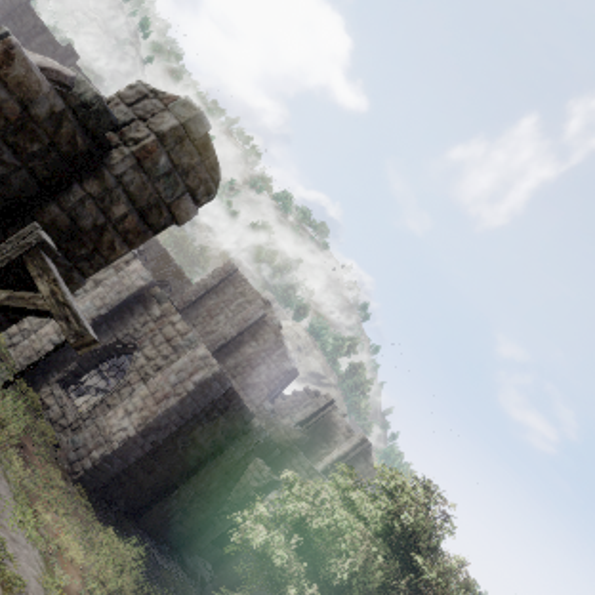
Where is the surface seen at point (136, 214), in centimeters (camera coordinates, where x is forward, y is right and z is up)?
(794, -214, 109)

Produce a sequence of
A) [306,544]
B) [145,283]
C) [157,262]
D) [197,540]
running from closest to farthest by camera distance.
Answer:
[306,544], [145,283], [197,540], [157,262]

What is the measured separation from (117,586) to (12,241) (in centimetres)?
1333

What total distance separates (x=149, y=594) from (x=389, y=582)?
291 inches

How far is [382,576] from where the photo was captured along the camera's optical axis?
15415mm

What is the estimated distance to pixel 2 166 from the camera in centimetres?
684

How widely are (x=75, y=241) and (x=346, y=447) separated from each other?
4250cm

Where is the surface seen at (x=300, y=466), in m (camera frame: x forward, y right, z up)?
(38.62, 0.06, -10.67)

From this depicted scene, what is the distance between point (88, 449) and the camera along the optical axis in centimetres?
1935

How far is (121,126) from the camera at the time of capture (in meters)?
7.71

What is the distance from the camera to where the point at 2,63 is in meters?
6.20

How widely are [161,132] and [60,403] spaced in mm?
16006

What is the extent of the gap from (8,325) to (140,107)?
10.9 feet

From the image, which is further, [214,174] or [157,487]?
[157,487]

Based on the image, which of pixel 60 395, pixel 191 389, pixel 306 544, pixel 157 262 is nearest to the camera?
pixel 306 544

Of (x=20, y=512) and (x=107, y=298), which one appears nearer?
(x=20, y=512)

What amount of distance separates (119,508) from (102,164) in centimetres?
1745

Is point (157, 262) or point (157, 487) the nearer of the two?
point (157, 487)

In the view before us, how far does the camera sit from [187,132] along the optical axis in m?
7.62

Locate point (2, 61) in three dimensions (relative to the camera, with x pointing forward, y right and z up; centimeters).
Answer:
(619, -304, 242)

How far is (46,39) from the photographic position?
44892mm

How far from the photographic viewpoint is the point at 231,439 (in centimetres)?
2357

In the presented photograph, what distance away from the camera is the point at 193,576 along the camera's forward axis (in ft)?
86.4
